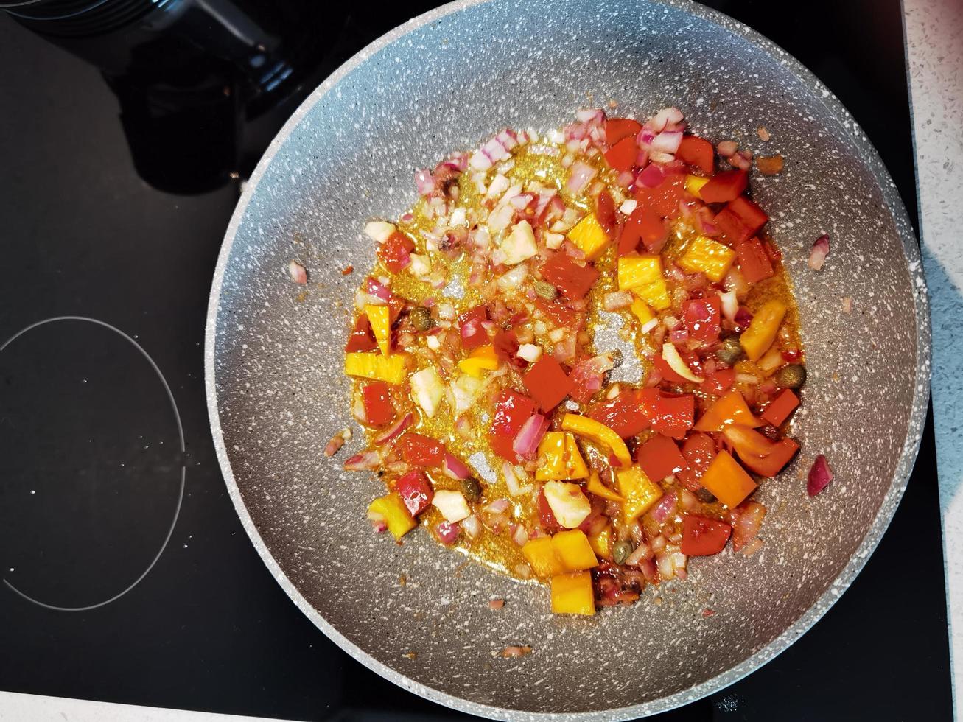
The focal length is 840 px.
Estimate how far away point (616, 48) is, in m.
0.297
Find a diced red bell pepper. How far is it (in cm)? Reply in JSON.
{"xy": [508, 421], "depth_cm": 30.4}
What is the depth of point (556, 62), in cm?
30.5
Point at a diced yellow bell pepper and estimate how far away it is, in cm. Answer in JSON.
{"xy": [597, 435], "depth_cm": 30.3}
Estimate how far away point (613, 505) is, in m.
0.306
